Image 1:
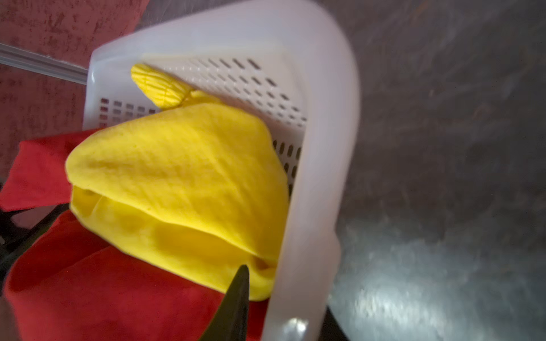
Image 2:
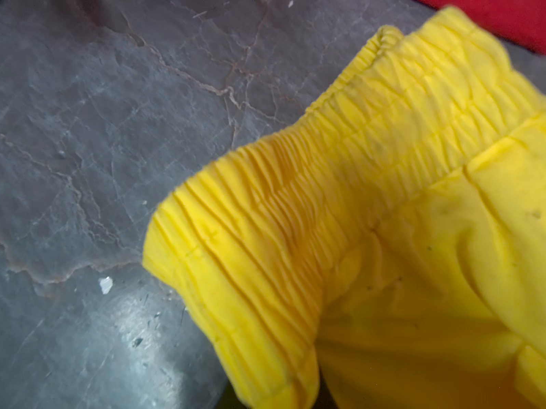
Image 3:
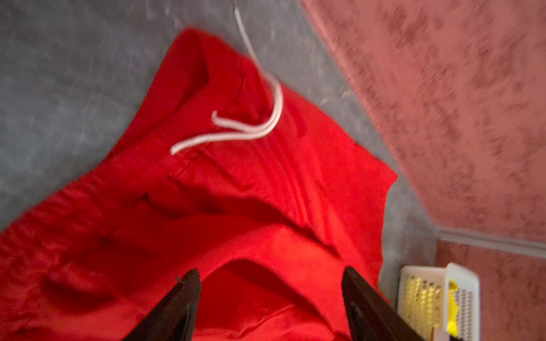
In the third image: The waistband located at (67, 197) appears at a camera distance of six inches.
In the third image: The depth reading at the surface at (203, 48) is eight inches.
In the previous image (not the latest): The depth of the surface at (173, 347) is four inches.
